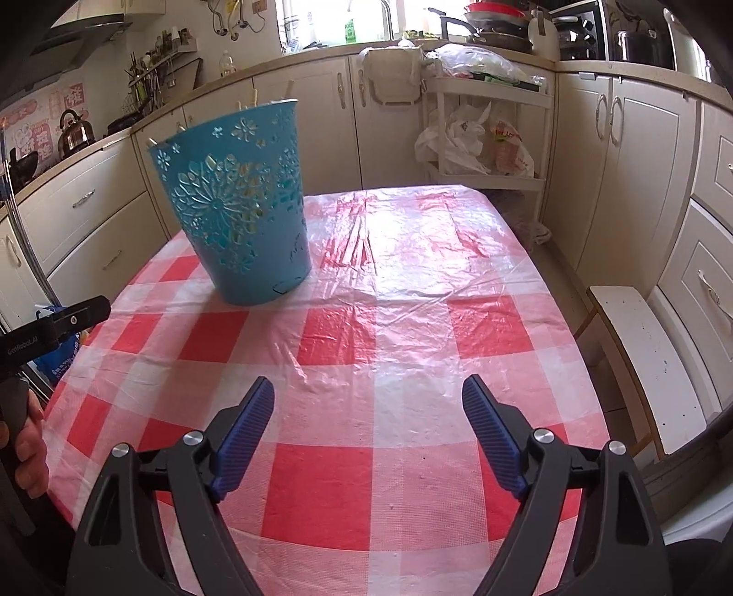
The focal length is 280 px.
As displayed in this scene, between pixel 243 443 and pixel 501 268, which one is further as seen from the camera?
pixel 501 268

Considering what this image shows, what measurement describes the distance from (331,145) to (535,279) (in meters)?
0.97

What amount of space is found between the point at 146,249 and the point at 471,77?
1598 millimetres

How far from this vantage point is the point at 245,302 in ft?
0.78

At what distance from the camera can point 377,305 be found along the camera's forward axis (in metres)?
0.22

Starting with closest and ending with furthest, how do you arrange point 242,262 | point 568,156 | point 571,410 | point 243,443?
1. point 243,443
2. point 571,410
3. point 242,262
4. point 568,156

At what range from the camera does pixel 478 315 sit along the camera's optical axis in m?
0.20

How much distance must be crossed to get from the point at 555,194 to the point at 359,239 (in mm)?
931

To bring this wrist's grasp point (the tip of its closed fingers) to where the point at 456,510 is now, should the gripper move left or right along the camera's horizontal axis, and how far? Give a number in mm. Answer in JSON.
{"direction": "right", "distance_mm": 42}

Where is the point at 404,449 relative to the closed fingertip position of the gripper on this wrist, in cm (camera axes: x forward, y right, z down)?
(0.8, 1.8, 3.9)

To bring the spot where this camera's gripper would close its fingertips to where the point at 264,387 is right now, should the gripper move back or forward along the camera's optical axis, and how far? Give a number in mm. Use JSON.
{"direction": "back", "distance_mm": 19}

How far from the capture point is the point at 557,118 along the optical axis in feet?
2.18

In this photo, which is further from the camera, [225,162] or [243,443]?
[225,162]

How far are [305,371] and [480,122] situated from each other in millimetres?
763

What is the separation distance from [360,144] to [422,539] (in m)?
1.09

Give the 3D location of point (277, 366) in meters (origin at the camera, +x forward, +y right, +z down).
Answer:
(0.188, -0.064, 0.042)

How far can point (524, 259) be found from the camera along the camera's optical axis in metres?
0.25

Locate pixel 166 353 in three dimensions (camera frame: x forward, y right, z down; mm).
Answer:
(203, -180, 41)

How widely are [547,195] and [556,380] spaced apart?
3.398 feet

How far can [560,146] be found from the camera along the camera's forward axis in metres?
0.71

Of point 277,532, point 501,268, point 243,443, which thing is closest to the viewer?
point 243,443

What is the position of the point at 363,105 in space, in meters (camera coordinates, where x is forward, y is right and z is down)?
(0.814, -0.017, -0.717)

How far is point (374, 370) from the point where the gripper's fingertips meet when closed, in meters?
0.05

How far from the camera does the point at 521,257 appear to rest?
0.25 m

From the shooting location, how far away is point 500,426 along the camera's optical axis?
0.260 ft

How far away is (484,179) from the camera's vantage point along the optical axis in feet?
2.37

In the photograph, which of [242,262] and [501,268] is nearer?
[242,262]
